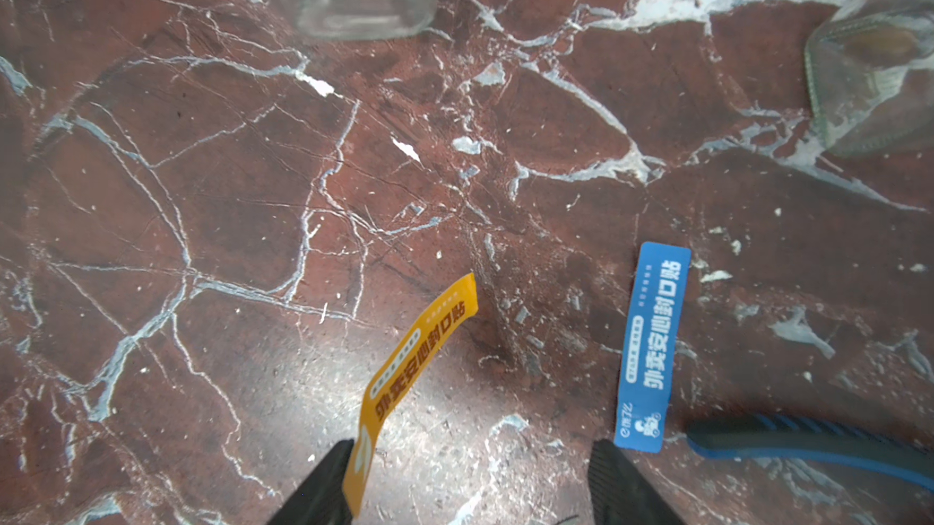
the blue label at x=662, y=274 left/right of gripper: right
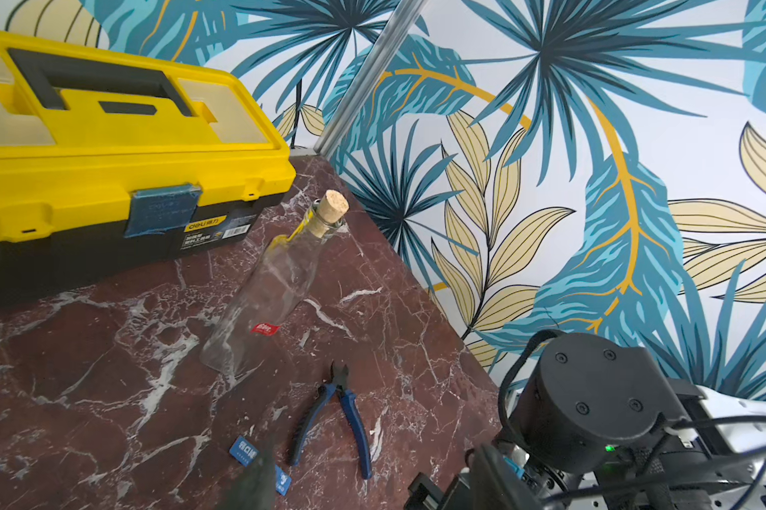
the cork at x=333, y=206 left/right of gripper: left
